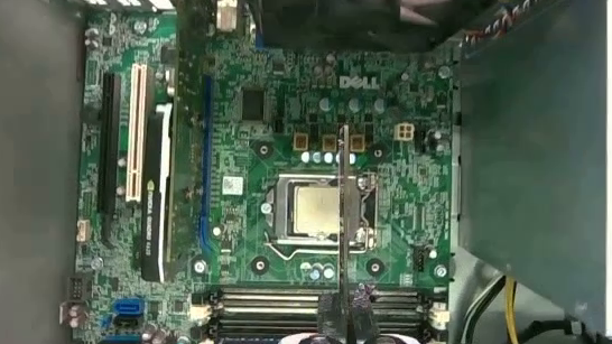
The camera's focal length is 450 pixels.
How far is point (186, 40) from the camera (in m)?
0.233
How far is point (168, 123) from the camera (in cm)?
22.3
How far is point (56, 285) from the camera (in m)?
0.268
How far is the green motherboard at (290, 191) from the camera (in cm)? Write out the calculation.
Physical size ≈ 24.3 cm
Opposite edges: (80, 176), (449, 204)
Size in pixels = √((449 - 80)² + (204 - 176)²) = 370 px
Depth = focal length × physical size / size in pixels = 450 × 24.3 / 370 = 29.6 cm
